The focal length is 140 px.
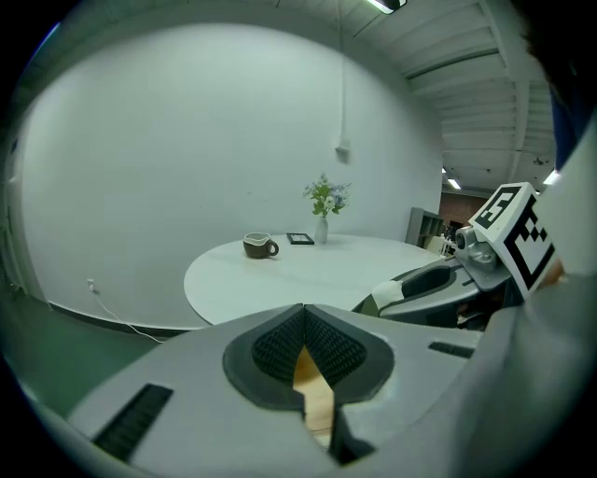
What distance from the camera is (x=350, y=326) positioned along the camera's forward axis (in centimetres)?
6.6

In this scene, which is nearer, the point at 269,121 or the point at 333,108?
the point at 269,121

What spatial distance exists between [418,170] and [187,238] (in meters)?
2.026

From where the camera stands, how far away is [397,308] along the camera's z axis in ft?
0.359

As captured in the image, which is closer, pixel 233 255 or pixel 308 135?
pixel 233 255

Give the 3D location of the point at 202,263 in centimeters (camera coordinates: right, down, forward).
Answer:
(-29.8, 8.1, 37.7)

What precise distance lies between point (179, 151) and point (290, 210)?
0.646 metres

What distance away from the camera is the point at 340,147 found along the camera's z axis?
0.746 m

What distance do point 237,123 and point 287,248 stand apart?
66.1 centimetres

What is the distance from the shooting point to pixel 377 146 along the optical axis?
2.871 ft

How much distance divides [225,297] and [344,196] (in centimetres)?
54.9

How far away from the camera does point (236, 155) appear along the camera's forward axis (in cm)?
59.5

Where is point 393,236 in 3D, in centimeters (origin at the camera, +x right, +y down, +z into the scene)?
(87.5, -0.5, 118.7)

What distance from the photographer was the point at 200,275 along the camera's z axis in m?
0.315

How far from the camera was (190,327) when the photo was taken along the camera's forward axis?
2.320 feet

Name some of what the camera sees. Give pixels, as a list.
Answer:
- drawer [314,396]

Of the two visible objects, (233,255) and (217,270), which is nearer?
(217,270)

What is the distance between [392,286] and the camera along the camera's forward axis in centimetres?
13.6
